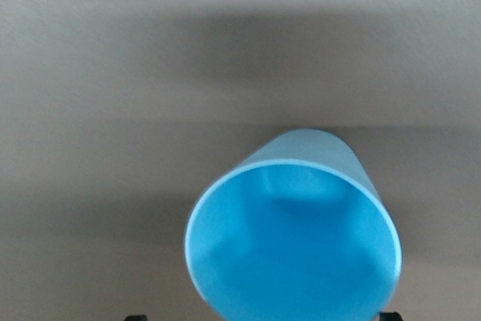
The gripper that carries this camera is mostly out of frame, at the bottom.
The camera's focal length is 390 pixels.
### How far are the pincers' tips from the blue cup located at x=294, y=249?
Around 4.2 cm

